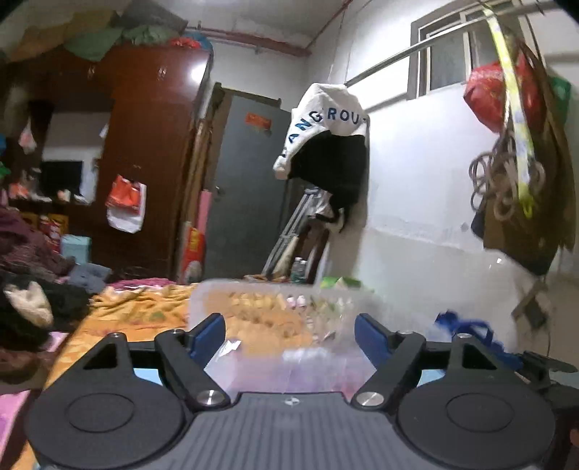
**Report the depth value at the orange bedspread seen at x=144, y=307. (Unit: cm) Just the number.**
98.1

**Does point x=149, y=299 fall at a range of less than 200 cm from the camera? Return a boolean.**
True

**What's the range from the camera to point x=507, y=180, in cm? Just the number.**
43.2

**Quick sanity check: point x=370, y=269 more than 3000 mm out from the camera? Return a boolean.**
False

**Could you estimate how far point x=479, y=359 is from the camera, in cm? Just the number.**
7.1

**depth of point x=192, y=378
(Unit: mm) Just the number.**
69

